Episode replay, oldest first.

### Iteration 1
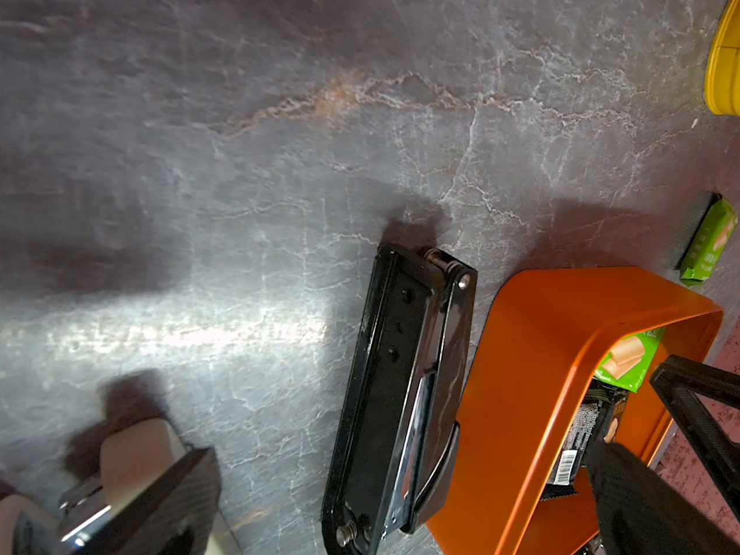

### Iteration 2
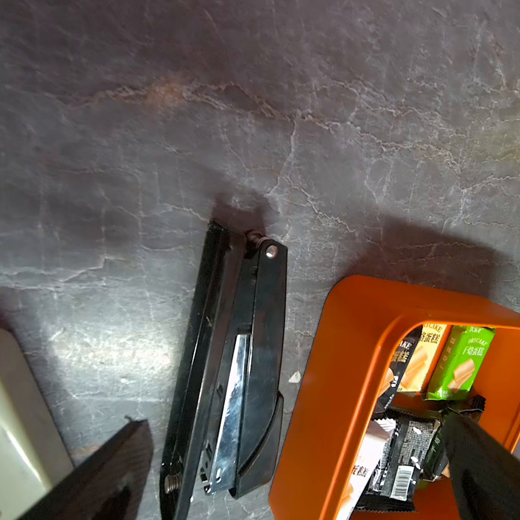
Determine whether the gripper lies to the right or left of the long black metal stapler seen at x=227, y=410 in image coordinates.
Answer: right
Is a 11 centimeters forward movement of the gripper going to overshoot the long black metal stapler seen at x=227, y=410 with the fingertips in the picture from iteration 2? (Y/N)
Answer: Y
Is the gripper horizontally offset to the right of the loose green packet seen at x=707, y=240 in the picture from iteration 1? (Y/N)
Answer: N
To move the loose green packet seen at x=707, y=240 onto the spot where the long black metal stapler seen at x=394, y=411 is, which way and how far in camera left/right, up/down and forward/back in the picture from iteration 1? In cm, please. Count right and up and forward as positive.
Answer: -27.2, -6.6, -18.6
